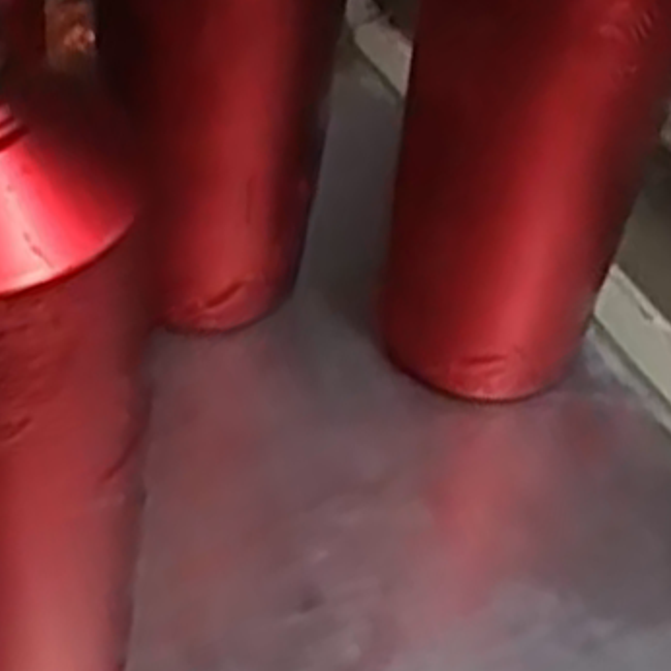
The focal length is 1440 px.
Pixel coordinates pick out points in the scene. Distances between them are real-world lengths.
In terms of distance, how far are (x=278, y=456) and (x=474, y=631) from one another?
0.089 m

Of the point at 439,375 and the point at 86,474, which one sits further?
the point at 439,375

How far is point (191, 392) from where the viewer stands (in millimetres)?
509

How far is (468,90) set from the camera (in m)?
0.467

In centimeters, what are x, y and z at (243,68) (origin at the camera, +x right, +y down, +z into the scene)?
(-3.0, -8.8, 46.9)

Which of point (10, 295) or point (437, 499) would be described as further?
point (437, 499)

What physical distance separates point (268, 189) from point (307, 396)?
3.01 inches

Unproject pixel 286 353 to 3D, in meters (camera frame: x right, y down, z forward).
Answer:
(-0.019, 0.007, 0.543)

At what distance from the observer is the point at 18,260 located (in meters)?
0.279

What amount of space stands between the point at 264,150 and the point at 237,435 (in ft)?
0.327

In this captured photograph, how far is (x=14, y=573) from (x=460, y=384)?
0.746ft

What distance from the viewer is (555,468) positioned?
0.523 metres

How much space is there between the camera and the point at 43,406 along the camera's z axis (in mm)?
303

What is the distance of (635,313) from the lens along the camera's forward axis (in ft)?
2.019

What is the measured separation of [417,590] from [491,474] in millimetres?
65

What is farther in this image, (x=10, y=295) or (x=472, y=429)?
(x=472, y=429)

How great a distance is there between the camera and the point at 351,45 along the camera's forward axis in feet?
2.398

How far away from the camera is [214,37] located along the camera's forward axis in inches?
17.94

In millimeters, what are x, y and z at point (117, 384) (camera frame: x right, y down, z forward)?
(-49, 11, 321)

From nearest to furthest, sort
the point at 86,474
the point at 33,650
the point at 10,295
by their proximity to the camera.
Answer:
1. the point at 10,295
2. the point at 86,474
3. the point at 33,650

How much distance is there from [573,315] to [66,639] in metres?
0.232

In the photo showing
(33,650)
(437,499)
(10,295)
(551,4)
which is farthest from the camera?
(437,499)

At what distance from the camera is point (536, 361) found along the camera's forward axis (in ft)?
1.736
